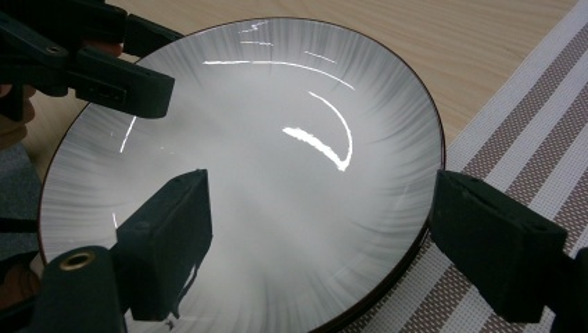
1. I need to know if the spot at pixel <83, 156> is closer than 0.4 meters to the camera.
Yes.
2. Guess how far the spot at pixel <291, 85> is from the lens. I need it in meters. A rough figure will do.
0.19 meters.
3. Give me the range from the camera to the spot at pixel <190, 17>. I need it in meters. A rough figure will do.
0.30 meters.
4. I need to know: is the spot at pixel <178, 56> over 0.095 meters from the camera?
Yes.
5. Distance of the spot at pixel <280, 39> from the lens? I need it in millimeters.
188 millimeters.
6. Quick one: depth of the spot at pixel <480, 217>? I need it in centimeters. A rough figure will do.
7 centimeters.
